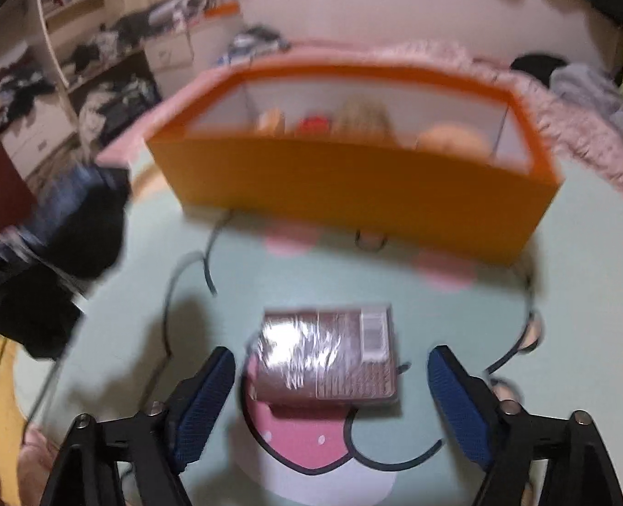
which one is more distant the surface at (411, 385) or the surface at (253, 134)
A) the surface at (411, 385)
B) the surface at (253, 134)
B
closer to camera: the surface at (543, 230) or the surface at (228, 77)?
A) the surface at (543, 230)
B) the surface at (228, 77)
A
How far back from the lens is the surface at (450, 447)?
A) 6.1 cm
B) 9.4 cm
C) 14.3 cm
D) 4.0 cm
B
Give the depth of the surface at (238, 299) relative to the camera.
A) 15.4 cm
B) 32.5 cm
A
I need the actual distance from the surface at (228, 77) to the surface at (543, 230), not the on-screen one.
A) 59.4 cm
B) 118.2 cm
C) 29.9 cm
C
